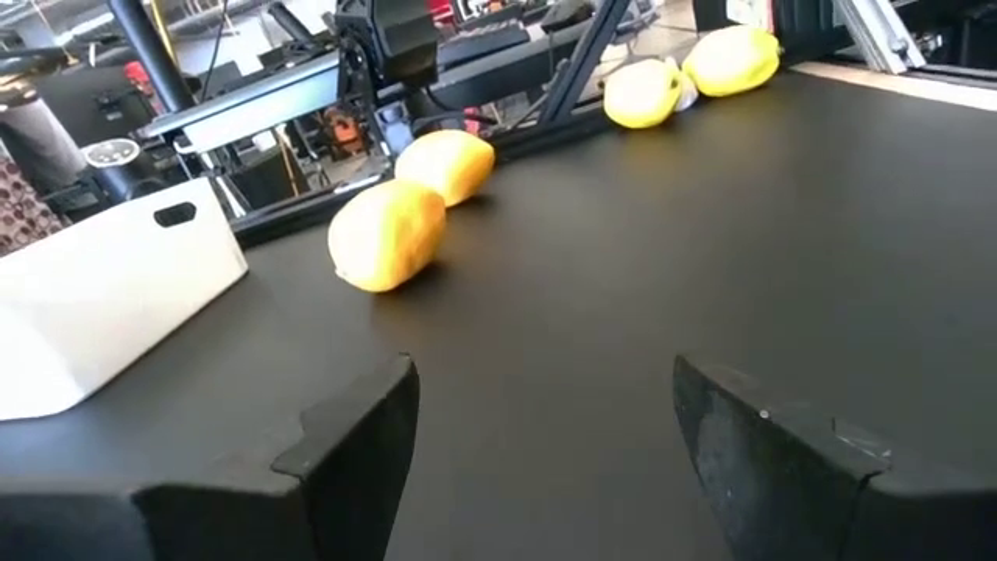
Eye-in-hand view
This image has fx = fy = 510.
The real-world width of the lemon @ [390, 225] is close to 7.4 cm.
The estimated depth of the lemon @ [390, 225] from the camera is 27.5 cm.
